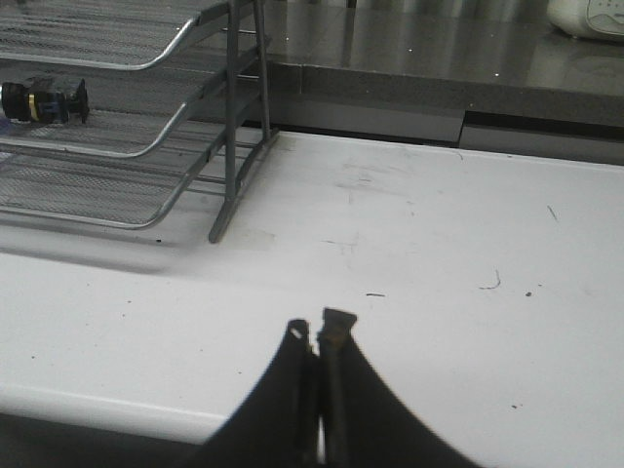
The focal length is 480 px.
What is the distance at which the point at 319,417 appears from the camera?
0.099 metres

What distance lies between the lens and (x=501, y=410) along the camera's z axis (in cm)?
30.2

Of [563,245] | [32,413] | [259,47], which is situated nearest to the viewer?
[32,413]

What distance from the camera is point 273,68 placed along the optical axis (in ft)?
2.102

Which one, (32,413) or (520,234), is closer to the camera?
(32,413)

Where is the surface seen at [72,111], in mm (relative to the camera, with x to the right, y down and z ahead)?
(-196, -92, 402)

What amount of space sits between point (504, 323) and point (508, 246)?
119mm

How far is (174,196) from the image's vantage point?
385 mm

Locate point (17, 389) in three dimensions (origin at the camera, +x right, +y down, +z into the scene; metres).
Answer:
(-0.178, 0.102, 0.295)

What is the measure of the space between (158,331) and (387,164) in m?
0.376

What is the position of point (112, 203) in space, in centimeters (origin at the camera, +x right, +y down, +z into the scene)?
(-19.5, -1.9, 47.8)

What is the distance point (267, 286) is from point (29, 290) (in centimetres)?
18.1

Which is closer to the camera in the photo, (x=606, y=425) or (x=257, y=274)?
(x=606, y=425)

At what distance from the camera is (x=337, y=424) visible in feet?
0.236

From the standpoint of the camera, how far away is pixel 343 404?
3.03 inches

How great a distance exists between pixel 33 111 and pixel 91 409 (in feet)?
0.799

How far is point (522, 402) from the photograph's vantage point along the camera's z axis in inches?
12.17

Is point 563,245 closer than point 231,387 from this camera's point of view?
No

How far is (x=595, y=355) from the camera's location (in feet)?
1.146

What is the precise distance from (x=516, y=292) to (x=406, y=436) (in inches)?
14.80

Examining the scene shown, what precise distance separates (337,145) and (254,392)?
0.595 metres

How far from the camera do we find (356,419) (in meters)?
0.072

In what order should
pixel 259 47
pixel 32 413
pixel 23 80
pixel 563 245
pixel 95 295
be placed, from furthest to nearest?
pixel 259 47 > pixel 563 245 > pixel 23 80 > pixel 95 295 > pixel 32 413
